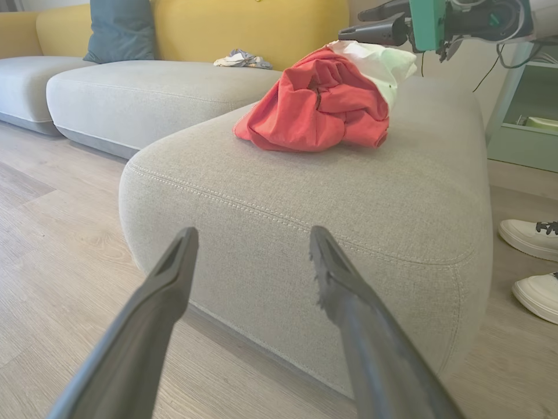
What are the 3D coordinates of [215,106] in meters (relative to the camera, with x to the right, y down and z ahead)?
(-0.192, -0.311, 0.845)

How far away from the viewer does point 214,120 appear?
55.3 centimetres

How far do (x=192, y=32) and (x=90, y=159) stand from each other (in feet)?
2.563

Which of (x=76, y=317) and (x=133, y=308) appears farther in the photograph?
(x=76, y=317)

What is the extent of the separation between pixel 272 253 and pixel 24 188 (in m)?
1.198

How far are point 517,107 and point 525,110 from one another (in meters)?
0.035

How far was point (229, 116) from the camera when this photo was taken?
0.576 m

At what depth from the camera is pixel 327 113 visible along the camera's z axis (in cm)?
40.4

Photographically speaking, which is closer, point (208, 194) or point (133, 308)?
point (133, 308)

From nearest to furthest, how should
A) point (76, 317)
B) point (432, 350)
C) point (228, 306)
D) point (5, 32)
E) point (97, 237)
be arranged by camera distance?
1. point (432, 350)
2. point (228, 306)
3. point (76, 317)
4. point (97, 237)
5. point (5, 32)

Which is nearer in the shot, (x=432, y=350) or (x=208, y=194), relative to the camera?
(x=432, y=350)

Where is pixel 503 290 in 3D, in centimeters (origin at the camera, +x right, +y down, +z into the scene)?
(54.4, 19.7, 71.3)

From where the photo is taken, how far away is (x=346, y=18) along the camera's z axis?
120.1 cm

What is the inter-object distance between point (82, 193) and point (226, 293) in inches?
35.34

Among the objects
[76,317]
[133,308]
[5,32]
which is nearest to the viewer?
[133,308]

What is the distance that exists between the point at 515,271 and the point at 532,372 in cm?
30.6

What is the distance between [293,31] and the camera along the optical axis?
1.142 metres

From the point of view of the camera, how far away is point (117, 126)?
107.6cm

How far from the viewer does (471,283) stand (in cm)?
29.8

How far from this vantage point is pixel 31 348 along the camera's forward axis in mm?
522

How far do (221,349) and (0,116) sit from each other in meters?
2.061

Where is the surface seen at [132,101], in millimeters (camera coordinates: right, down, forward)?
(-528, -388, 979)

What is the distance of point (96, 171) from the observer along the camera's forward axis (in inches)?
45.21
